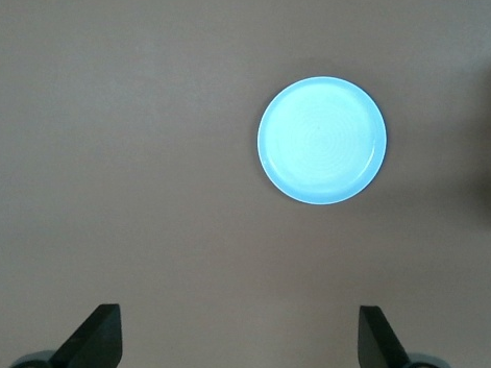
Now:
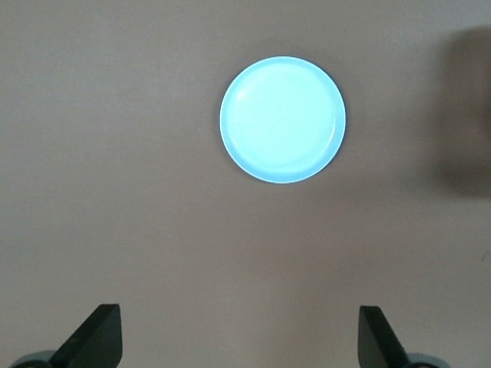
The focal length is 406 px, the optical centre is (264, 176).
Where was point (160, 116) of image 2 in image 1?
[197, 130]
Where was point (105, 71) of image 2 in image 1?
[146, 84]
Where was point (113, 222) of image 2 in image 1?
[145, 234]
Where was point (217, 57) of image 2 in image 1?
[257, 75]
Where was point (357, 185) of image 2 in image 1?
[393, 209]
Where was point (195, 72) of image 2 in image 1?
[235, 88]
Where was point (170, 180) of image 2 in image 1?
[204, 195]
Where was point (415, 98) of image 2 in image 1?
[459, 123]
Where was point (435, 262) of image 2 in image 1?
[472, 293]
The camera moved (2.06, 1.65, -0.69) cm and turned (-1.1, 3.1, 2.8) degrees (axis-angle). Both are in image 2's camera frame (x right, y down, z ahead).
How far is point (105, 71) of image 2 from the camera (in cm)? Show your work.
In image 1: (146, 84)
Lens distortion: small
Corrected for the turn = (146, 84) rotated by (1.1, -3.1, -2.8) degrees = (117, 81)
Shift in x = 117 - 105 = 12 px
Pixels from centre = 117 - 264 = -147 px
Depth = (focal length * move right - pixels from centre * move ahead) / shift = (406 * 2.06 - (-147) * (-0.69)) / 12 = (836.36 - 101.43) / 12 = 734.93 / 12 = 61.2 cm
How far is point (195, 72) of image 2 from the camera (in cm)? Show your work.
In image 1: (235, 88)
Lens distortion: small
Corrected for the turn = (235, 88) rotated by (1.1, -3.1, -2.8) degrees = (208, 81)
Shift in x = 208 - 195 = 13 px
Pixels from centre = 208 - 264 = -56 px
Depth = (focal length * move right - pixels from centre * move ahead) / shift = (406 * 2.06 - (-56) * (-0.69)) / 13 = (836.36 - 38.64) / 13 = 797.72 / 13 = 61.4 cm
